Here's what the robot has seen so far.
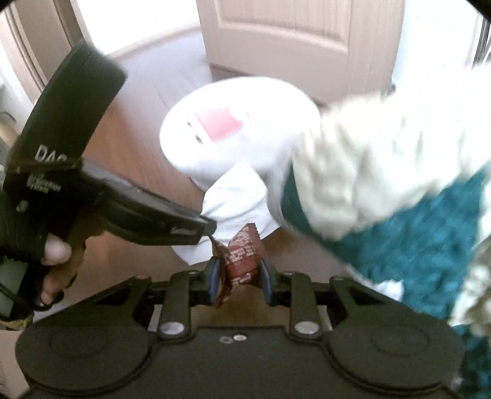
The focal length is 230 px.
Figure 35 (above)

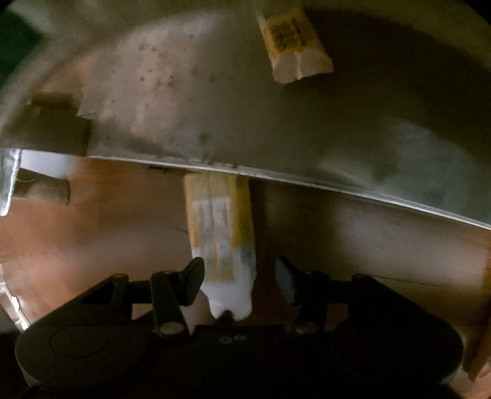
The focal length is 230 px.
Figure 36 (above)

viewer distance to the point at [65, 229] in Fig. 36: 31 cm
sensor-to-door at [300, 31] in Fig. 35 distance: 49 cm
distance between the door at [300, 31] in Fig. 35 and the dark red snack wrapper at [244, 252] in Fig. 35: 66 cm
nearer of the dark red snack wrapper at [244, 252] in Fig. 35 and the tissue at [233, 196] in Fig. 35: the dark red snack wrapper
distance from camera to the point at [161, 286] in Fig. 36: 8 cm
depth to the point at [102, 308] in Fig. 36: 6 cm
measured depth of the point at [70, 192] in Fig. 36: 30 cm
